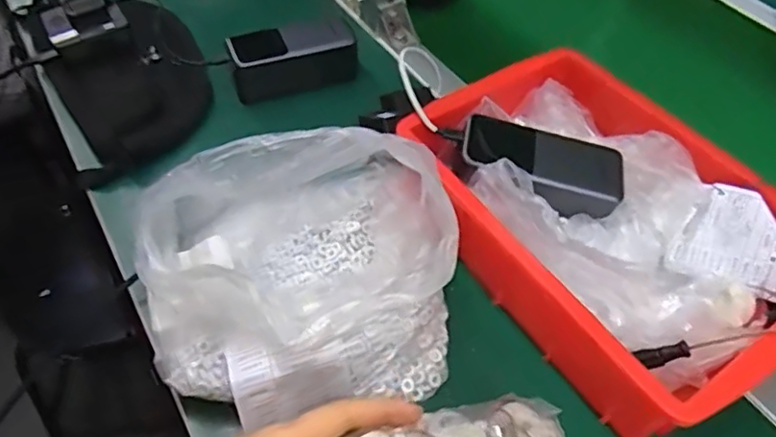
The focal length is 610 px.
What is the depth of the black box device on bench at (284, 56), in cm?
63.1
